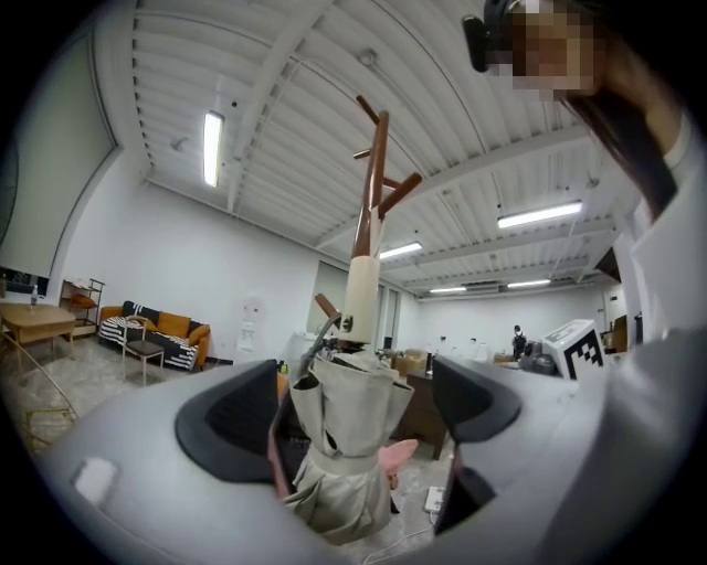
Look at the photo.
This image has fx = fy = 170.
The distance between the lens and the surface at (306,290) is 3.44 m.
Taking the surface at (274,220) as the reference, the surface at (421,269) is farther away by 1.39 m.
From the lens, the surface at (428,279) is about 4.88 m away.
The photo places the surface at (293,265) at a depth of 3.29 m.
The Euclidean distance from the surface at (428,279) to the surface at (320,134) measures 4.62 m.
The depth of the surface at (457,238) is 2.73 m.
